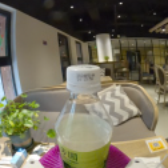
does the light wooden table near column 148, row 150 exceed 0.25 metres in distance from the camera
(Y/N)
Y
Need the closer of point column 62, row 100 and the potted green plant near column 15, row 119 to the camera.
the potted green plant near column 15, row 119
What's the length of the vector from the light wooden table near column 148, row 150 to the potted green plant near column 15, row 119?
approx. 0.64 metres
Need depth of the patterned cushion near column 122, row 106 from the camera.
approx. 1.14 metres
